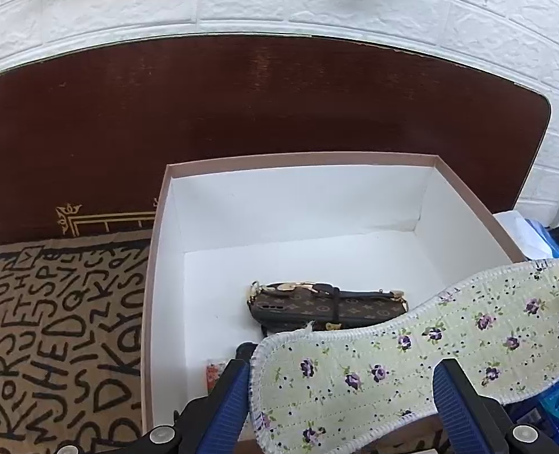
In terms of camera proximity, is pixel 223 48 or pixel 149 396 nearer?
pixel 149 396

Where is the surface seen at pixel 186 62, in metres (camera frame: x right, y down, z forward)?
(-0.108, -0.182, 0.349)

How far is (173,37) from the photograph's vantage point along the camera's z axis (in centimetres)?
33.0

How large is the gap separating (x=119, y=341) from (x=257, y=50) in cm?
32.9

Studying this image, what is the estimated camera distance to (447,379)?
92 millimetres

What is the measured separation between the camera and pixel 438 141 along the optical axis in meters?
0.421

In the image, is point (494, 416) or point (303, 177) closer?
point (494, 416)

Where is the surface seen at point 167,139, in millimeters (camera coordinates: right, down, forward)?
(-138, -107, 400)

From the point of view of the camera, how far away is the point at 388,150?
428 mm

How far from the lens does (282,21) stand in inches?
14.08

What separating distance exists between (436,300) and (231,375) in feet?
0.400

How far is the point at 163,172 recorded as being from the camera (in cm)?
42.5

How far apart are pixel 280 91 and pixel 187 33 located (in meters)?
0.127

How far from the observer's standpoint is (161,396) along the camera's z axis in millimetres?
190

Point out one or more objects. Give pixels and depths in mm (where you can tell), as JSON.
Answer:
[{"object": "letter-patterned cloth", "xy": [0, 359]}, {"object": "white-lined box", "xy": [298, 215], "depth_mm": 405}, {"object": "brown patterned phone case", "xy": [324, 304], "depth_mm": 312}, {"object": "floral insole", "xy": [416, 354], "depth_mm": 159}]

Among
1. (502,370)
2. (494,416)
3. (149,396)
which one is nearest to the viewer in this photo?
(494,416)

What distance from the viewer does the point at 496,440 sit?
2.30 inches

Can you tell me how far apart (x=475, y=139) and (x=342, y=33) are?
0.227 metres
